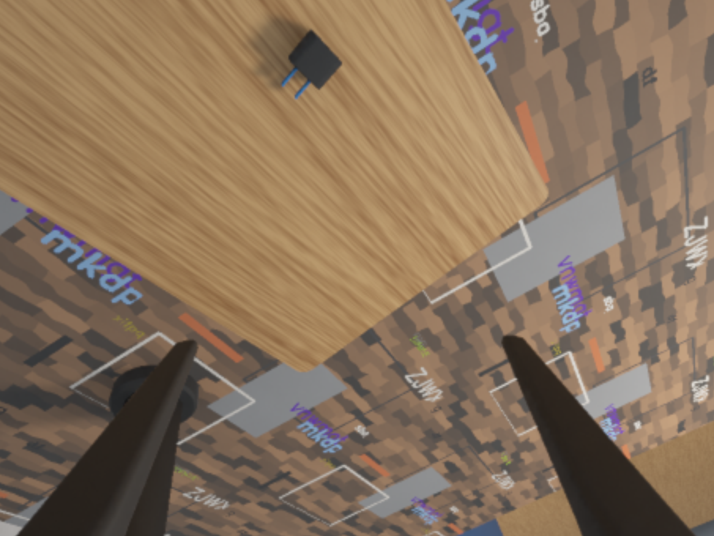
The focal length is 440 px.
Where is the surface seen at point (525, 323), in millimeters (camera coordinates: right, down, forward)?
(212, 71, 549)

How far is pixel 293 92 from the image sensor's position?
0.33 meters

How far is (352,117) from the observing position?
1.160ft

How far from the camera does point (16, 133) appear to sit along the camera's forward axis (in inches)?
12.31

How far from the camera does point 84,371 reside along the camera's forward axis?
17.83 inches

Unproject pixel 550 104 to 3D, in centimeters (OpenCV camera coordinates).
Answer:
(16.8, -14.1, 38.2)

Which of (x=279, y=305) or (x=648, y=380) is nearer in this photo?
(x=279, y=305)

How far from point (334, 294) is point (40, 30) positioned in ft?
1.01

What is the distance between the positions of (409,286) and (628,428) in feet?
1.94

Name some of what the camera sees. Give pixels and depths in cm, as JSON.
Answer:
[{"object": "plug", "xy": [312, 62], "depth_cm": 30.8}]

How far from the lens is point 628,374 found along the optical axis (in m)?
0.67

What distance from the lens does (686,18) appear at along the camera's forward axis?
0.36 m

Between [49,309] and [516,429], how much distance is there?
658 mm

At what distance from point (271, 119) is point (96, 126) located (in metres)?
0.13

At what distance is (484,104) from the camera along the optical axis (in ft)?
1.21

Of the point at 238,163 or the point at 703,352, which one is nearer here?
the point at 238,163

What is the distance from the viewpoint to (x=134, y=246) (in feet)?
1.25
